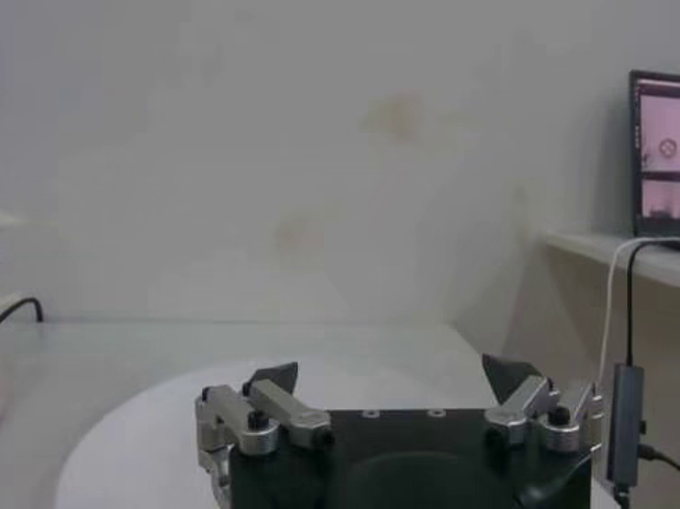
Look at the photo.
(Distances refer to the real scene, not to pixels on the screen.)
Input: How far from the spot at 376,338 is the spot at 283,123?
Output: About 34 cm apart.
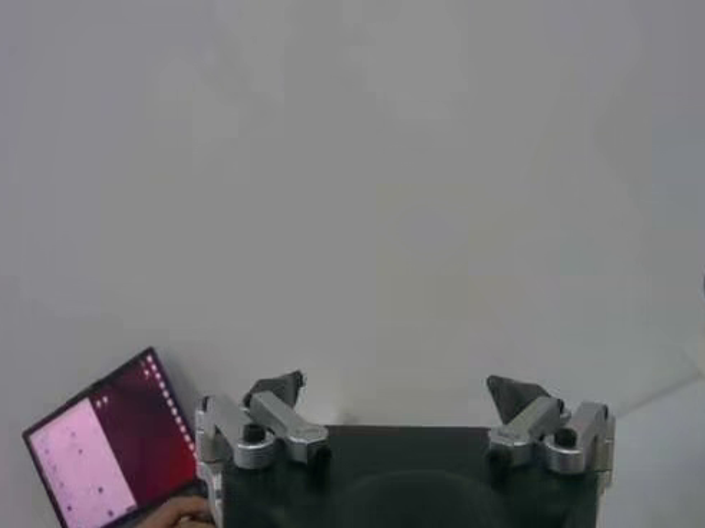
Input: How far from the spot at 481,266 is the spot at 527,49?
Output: About 29 cm apart.
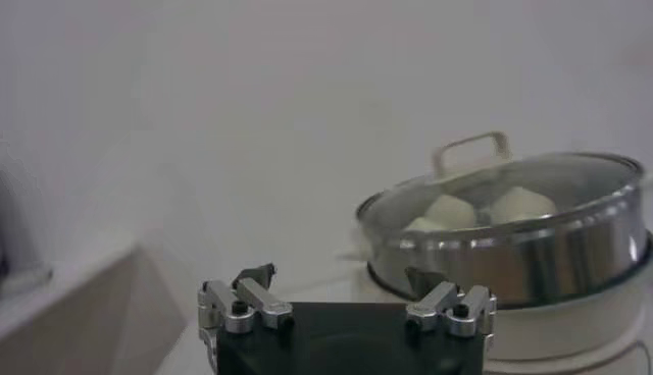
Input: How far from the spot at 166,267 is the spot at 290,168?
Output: About 36 cm apart.
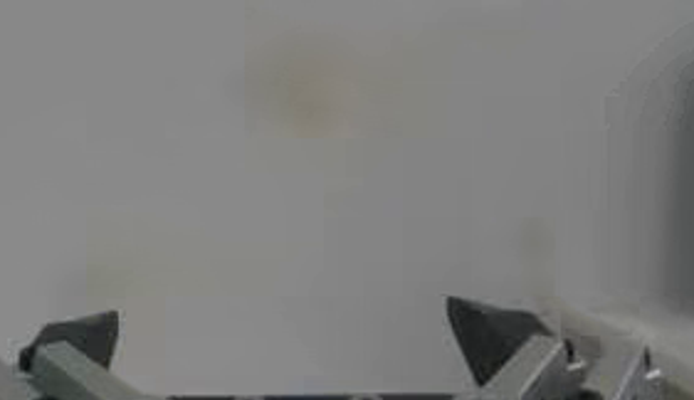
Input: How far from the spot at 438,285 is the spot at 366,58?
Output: About 20 cm apart.
